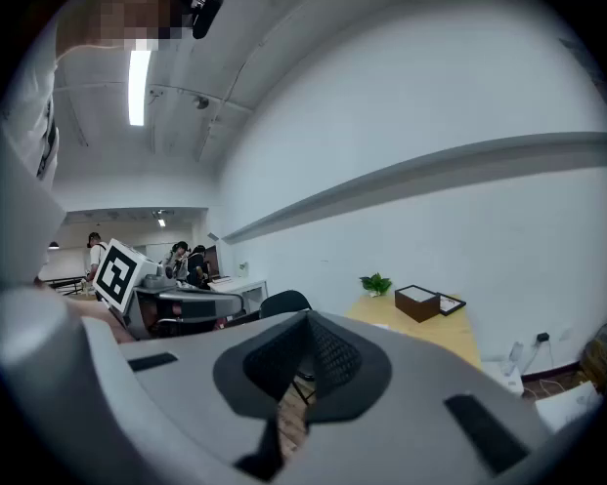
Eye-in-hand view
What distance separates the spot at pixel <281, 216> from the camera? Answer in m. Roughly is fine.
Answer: 1.6 m
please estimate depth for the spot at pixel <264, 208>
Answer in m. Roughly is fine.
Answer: 1.5 m
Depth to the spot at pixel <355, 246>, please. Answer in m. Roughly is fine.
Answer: 1.0 m
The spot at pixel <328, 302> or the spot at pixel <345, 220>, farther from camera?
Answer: the spot at pixel <328, 302>
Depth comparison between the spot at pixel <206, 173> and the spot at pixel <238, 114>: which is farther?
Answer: the spot at pixel <206, 173>
